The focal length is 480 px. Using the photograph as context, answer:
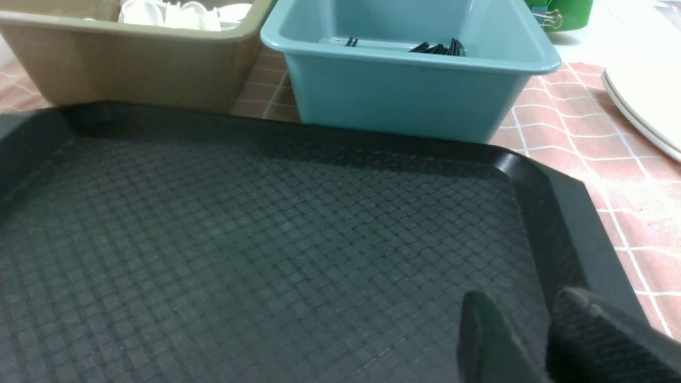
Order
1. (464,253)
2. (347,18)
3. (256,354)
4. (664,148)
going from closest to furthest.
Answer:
(256,354) → (464,253) → (664,148) → (347,18)

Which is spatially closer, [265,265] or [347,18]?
[265,265]

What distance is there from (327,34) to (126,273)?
40.1cm

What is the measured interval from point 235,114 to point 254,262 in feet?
0.650

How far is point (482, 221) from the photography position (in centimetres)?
33.7

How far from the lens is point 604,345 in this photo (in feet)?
0.281

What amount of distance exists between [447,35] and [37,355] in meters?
0.526

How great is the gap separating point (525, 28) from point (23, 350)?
0.418 m

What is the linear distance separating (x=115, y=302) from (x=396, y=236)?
0.568 ft

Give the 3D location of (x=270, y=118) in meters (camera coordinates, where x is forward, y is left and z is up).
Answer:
(0.448, 0.075, 0.076)

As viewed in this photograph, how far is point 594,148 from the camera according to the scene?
41.8 centimetres

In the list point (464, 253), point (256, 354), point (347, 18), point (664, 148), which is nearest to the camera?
point (256, 354)

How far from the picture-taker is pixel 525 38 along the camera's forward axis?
40.1 centimetres

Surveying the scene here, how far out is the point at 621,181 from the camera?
0.380 meters

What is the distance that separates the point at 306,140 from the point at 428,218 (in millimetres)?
132

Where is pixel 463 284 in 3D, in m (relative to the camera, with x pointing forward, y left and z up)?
(0.290, -0.067, -0.050)

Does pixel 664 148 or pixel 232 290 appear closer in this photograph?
pixel 232 290

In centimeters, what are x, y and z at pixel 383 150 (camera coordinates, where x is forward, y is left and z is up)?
(40.2, -2.7, 4.1)

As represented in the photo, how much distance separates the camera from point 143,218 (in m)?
0.331

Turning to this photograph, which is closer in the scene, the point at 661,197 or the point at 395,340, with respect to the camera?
the point at 395,340

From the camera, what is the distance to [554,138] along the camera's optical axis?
0.431 m

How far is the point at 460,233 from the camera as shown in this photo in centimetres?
32.6

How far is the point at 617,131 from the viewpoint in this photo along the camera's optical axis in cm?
44.2
